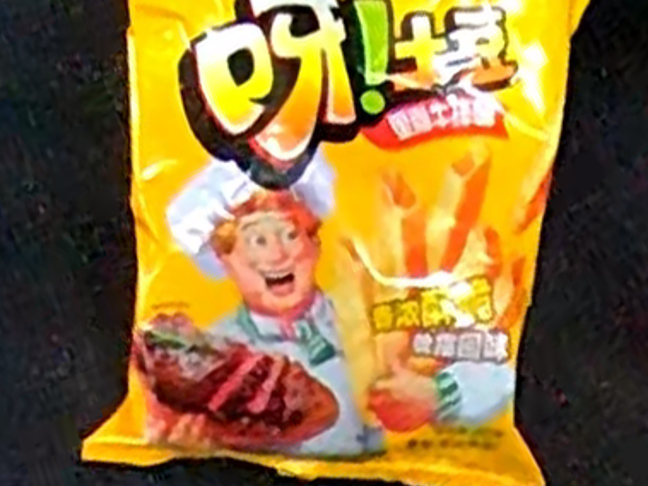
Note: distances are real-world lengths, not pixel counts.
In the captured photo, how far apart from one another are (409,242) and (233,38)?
8.8cm

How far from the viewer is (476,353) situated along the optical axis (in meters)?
0.390

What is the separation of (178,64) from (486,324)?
0.433ft

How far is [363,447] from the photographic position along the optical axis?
0.399m

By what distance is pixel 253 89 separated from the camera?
389 mm

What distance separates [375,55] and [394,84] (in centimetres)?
1.2

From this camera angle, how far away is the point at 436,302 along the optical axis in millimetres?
386

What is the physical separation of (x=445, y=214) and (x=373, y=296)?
0.118ft

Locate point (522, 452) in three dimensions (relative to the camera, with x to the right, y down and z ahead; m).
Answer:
(0.066, 0.070, 0.408)

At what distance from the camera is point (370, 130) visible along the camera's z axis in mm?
393

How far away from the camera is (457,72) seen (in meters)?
0.403

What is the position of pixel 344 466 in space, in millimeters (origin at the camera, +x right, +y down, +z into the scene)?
(7, 77, 415)

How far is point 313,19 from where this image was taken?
1.299 ft

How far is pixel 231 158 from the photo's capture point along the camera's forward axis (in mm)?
385

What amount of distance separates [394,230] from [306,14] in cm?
7.7

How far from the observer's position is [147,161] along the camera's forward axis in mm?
395

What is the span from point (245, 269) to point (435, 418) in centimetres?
7.9

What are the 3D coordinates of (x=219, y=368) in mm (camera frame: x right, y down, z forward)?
(-34, 41, 389)
